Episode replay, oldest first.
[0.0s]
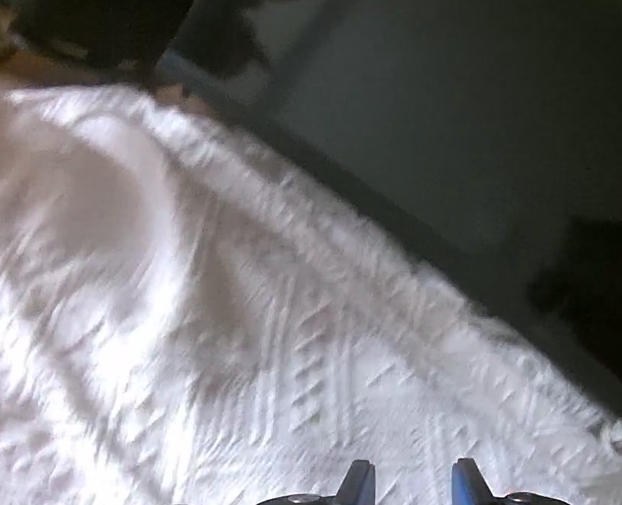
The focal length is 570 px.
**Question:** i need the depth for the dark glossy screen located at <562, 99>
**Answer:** about 12.7 inches

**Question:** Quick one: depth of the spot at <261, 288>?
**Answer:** about 10.7 inches

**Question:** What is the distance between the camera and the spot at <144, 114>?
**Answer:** about 14.1 inches

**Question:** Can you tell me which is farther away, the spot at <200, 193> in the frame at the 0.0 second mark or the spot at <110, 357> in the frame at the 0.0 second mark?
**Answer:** the spot at <200, 193> in the frame at the 0.0 second mark

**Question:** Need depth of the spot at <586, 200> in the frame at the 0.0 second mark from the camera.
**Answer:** about 12.5 inches

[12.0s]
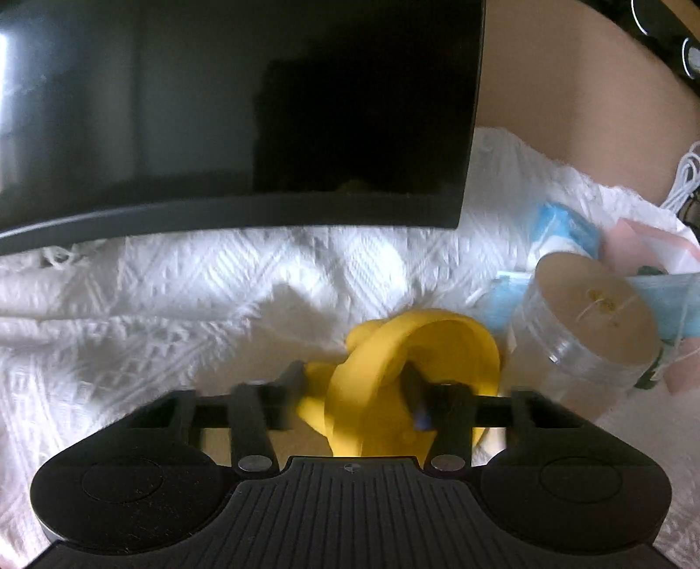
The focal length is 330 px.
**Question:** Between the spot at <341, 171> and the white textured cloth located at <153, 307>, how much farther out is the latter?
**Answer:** about 1.9 inches

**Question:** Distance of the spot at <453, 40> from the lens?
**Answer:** about 4.4 inches

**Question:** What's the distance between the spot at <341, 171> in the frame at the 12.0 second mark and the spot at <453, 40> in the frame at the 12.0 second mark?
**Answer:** about 3.4 inches

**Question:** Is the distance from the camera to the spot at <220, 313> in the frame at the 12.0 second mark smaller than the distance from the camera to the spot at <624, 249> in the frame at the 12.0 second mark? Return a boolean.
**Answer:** true

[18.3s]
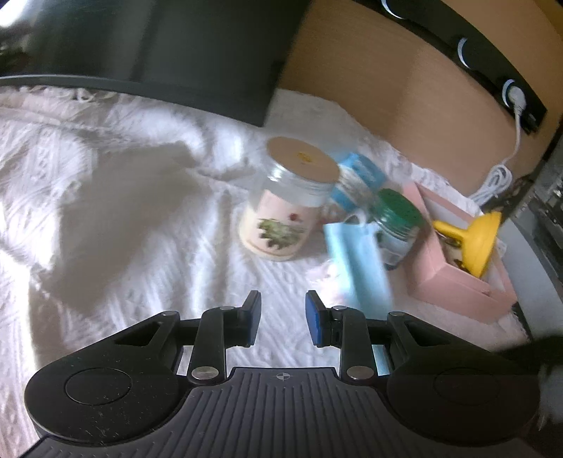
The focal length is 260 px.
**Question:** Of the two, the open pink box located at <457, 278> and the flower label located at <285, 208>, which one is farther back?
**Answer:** the open pink box

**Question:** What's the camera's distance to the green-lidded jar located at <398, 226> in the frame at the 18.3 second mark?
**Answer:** about 10.2 inches

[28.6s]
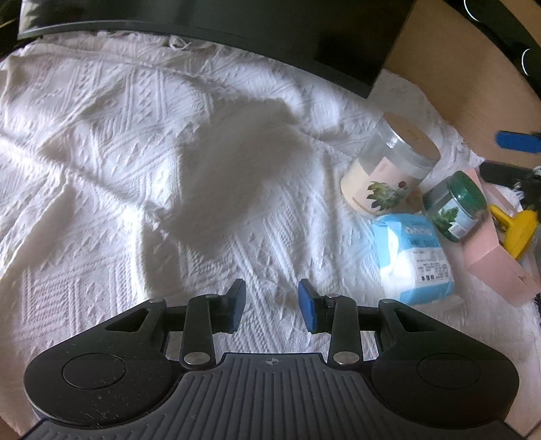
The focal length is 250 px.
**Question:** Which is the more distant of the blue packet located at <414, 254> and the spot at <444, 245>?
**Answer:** the spot at <444, 245>

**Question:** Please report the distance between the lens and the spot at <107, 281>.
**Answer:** about 5.9 inches

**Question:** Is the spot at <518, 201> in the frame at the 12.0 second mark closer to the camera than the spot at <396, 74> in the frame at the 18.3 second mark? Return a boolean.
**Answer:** true

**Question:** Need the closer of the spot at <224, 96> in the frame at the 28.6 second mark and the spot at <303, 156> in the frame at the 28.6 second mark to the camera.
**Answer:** the spot at <224, 96> in the frame at the 28.6 second mark

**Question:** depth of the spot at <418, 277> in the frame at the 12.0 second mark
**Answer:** about 9.1 inches

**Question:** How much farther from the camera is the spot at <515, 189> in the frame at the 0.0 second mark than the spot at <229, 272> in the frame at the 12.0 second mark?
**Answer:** 4.9 inches

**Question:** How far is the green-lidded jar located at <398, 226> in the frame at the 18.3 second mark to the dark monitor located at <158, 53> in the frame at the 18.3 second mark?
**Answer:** about 13.1 inches

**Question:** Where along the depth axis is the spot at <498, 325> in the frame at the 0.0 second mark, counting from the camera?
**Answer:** about 13.2 inches

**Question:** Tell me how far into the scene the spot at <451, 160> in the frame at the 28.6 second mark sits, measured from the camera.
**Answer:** about 14.6 inches

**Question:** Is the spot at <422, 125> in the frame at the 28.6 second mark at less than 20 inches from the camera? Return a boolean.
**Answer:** true

